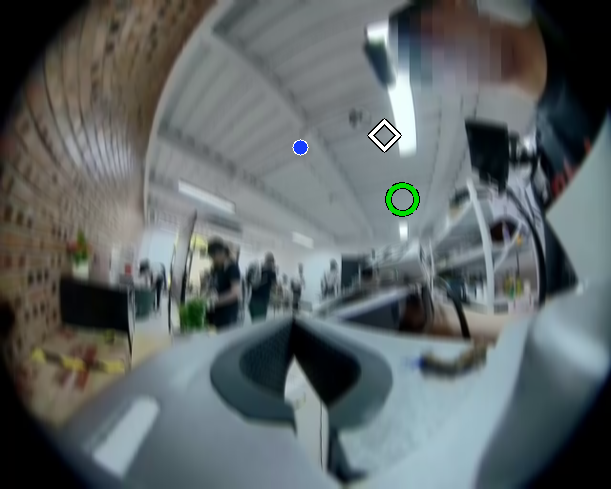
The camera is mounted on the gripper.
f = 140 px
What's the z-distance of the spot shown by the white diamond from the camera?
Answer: 4.7 feet
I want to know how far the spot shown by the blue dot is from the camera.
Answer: 5.8 feet
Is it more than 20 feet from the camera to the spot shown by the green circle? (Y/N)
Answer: N
